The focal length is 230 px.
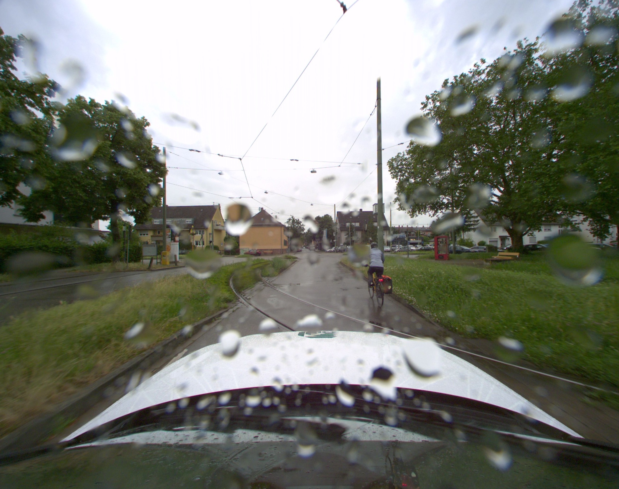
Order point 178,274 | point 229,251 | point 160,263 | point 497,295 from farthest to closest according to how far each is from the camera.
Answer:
1. point 229,251
2. point 160,263
3. point 178,274
4. point 497,295

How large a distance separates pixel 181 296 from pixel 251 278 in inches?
220

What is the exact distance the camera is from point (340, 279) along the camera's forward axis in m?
10.8

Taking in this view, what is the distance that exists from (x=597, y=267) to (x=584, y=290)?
9.28 meters

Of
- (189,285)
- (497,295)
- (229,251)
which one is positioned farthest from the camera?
(229,251)

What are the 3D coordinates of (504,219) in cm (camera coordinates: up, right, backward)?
(229, 1872, -2280)

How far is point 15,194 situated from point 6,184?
0.97 metres

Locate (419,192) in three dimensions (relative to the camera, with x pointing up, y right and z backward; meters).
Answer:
(4.62, 9.81, -21.54)

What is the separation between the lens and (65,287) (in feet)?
32.9

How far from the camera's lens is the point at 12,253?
15.1 m

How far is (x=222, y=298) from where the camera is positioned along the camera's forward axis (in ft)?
20.4

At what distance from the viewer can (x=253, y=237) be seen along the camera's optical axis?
54547 mm

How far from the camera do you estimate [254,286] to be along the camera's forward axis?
29.9 ft

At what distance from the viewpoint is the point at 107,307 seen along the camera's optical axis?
13.6 feet

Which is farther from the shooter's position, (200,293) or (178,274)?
(178,274)

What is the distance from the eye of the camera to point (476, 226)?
6296cm

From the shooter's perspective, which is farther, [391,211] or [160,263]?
[391,211]

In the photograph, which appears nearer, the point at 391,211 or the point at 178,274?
the point at 178,274

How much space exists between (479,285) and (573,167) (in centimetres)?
1486

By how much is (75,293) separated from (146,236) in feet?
199

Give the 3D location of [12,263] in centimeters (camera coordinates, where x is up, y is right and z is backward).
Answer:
(-130, -1961, -1504)

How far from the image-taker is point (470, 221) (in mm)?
56405

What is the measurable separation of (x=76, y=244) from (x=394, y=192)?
2938cm
